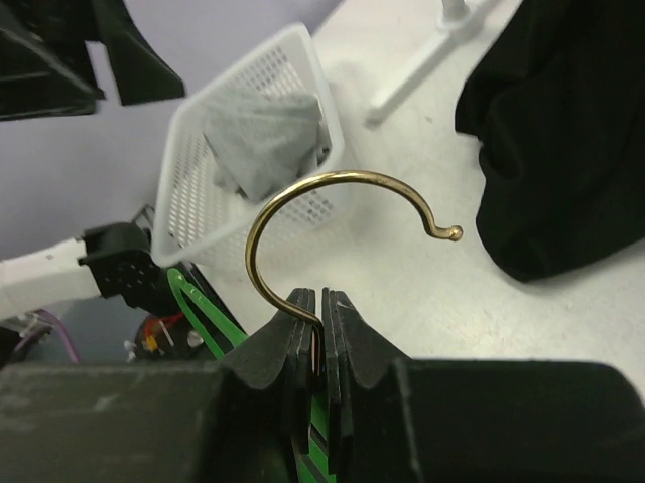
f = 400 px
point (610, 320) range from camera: 29 cm
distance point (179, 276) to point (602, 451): 55 cm
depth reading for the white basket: 56 cm
